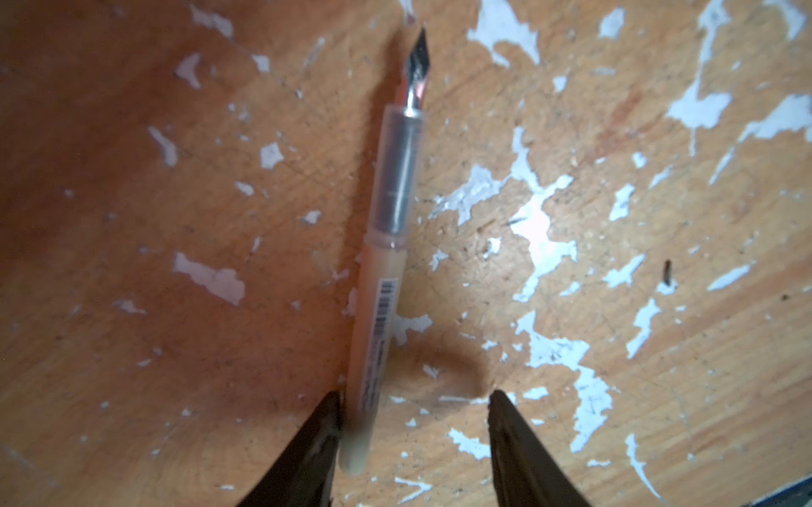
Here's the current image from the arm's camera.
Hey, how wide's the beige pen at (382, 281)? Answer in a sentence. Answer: Edge to edge, the beige pen at (382, 281) spans 0.012 m.
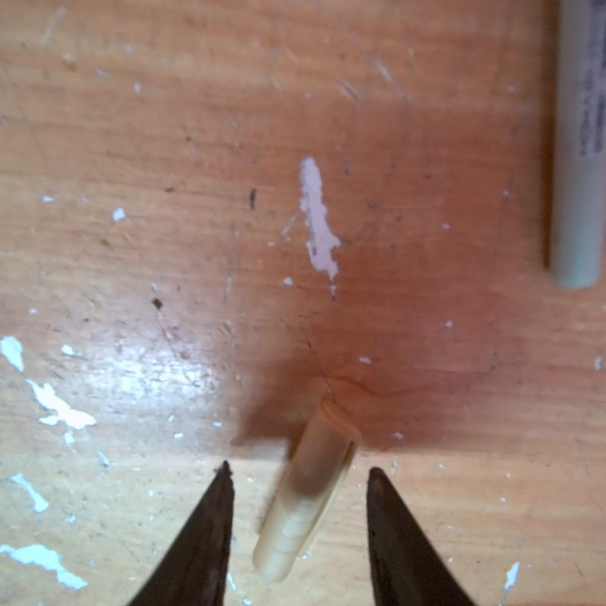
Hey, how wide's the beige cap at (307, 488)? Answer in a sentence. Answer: Edge to edge, the beige cap at (307, 488) spans 0.016 m.
